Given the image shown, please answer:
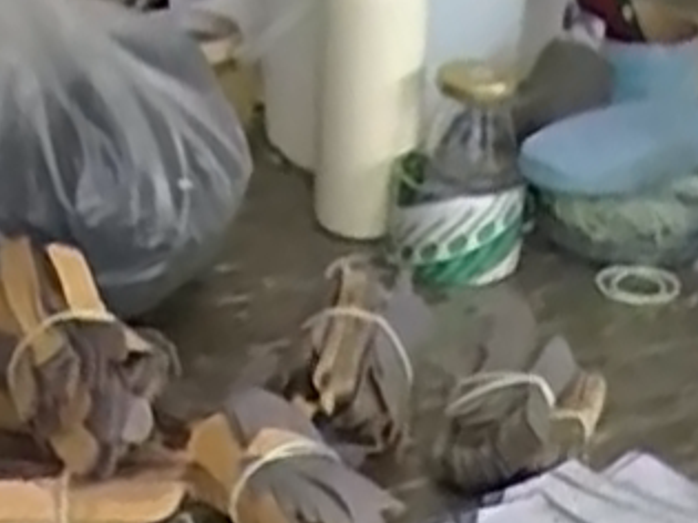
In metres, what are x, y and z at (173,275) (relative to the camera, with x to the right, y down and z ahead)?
(-0.094, 0.008, 0.756)

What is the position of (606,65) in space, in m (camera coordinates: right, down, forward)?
(0.172, -0.131, 0.933)

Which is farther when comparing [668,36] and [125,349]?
[668,36]

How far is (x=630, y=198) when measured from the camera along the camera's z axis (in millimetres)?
825

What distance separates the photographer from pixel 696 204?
0.852 meters

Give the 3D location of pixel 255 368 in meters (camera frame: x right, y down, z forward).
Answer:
(-0.049, 0.056, 0.738)

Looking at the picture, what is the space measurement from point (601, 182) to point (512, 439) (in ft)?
0.697

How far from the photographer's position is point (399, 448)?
67.1 centimetres

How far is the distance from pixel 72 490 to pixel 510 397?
0.686 ft

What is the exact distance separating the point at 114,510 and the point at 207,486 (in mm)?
65

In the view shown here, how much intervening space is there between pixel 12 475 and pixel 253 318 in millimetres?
246

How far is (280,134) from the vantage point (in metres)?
1.024

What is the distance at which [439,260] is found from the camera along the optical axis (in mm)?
841

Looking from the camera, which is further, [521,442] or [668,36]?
[668,36]

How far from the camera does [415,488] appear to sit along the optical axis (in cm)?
66.9

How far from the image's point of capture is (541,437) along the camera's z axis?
659 mm

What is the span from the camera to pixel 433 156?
0.866 m

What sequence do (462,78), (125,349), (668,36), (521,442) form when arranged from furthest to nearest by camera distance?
(668,36), (462,78), (521,442), (125,349)

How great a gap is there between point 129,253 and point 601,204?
30.1 cm

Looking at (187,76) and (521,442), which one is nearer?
(521,442)

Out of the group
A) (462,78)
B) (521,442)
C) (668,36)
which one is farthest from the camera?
(668,36)

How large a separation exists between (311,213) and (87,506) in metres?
0.389

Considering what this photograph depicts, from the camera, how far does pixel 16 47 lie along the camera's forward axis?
0.699 metres
